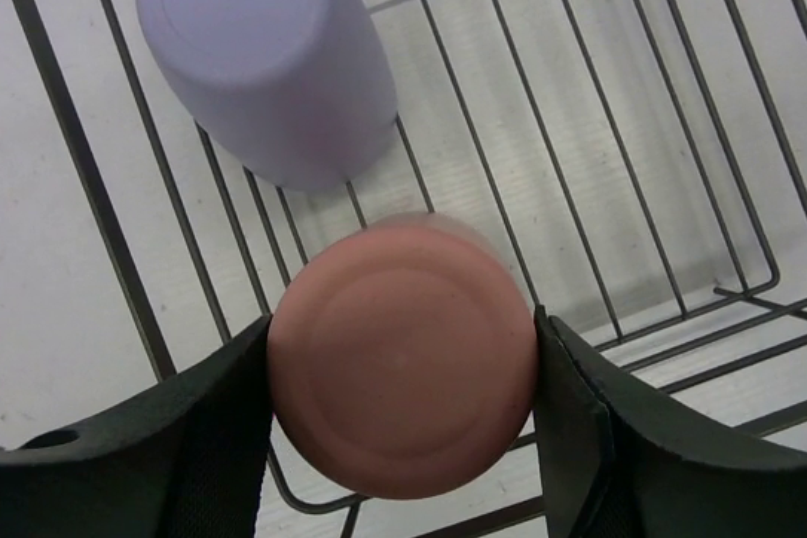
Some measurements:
Does the pink tumbler at pixel column 403, row 378 measure less than 9.6 centimeters from side to side? Return a boolean. Answer: True
How much distance separates the camera from the pink tumbler at pixel column 403, row 378? Tell me briefly. Answer: Roughly 12.1 centimeters from the viewpoint.
Estimate how far from the lens the lavender tumbler at pixel column 262, row 43 is. Tell me briefly. Answer: Close to 15.1 centimeters.
